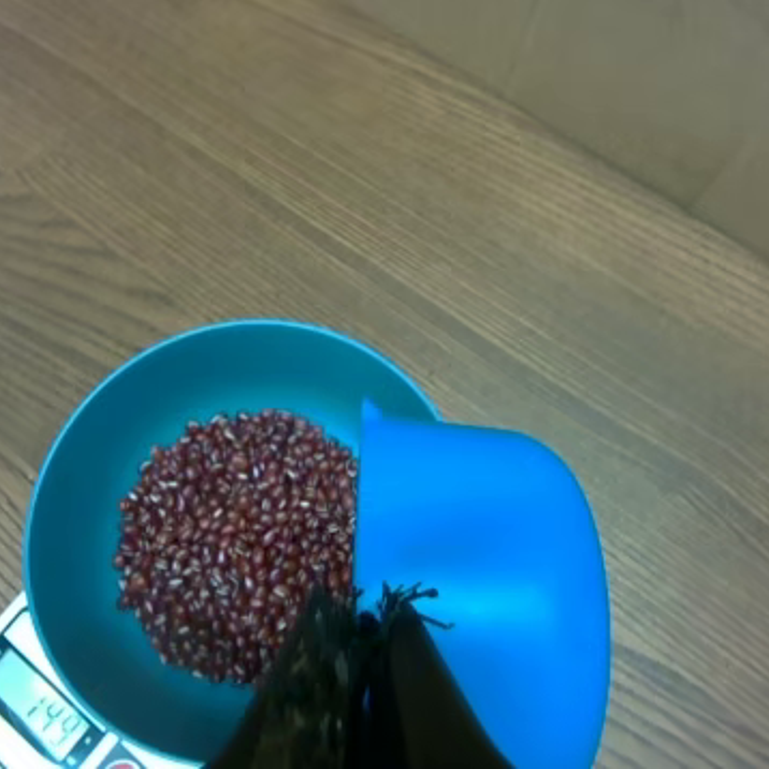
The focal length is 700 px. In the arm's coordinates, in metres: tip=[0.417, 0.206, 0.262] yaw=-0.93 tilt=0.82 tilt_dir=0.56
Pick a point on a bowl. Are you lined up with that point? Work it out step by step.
Bowl: pixel (241, 364)
Where the gripper would land if it went straight down: (332, 653)
Gap right in the picture ~ -0.045 m
Gap up in the picture ~ 0.119 m
Picture right, in the arm's axes = (cos(yaw), sin(yaw)) = (cos(-0.93), sin(-0.93)) = (0.598, -0.802)
Picture up, in the arm's axes = (-sin(yaw), cos(yaw)) = (0.802, 0.598)
Move = gap right * picture right + gap up * picture up = -0.045 * (0.598, -0.802) + 0.119 * (0.802, 0.598) = (0.069, 0.107) m
Goal = tip + move = (0.417, 0.206) + (0.069, 0.107) = (0.486, 0.313) m
Distance to move = sqrt(0.069**2 + 0.107**2) = 0.127 m
Lined up (within 0.02 m)? 0.127 >= 0.02, so no
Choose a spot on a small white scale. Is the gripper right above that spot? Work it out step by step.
Small white scale: pixel (7, 714)
Where the gripper would land if it went straight down: (332, 653)
Gap right in the picture ~ -0.144 m
Gap up in the picture ~ -0.027 m
Picture right, in the arm's axes = (cos(yaw), sin(yaw)) = (cos(-0.93), sin(-0.93)) = (0.598, -0.802)
Picture up, in the arm's axes = (-sin(yaw), cos(yaw)) = (0.802, 0.598)
Move = gap right * picture right + gap up * picture up = -0.144 * (0.598, -0.802) + (-0.027) * (0.802, 0.598) = (-0.108, 0.099) m
Goal = tip + move = (0.417, 0.206) + (-0.108, 0.099) = (0.309, 0.305) m
Distance to move = sqrt((-0.108)**2 + 0.099**2) = 0.147 m
Lined up (within 0.02 m)? 0.147 >= 0.02, so no
